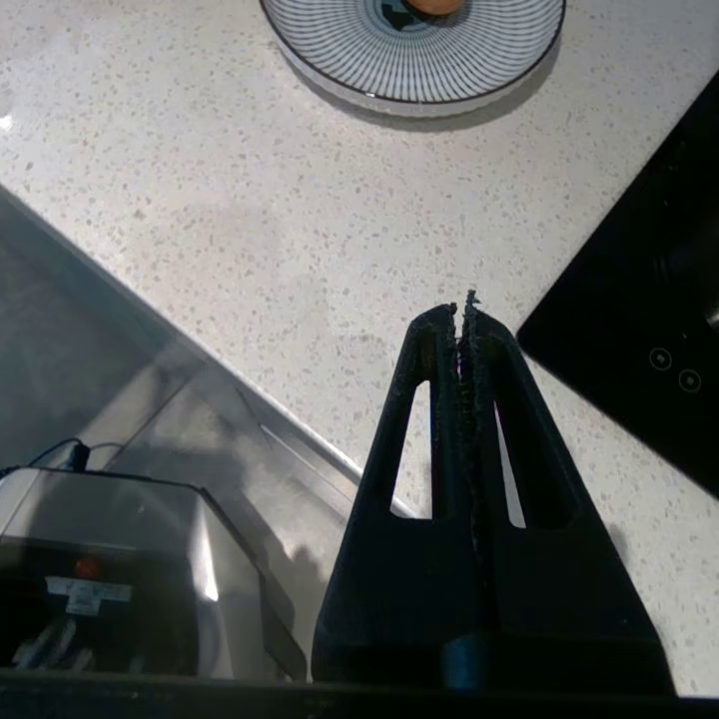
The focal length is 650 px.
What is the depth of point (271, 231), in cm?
34.5
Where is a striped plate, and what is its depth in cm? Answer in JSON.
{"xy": [406, 63], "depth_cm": 37.1}
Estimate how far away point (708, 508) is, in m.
0.319
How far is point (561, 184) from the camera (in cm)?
36.8
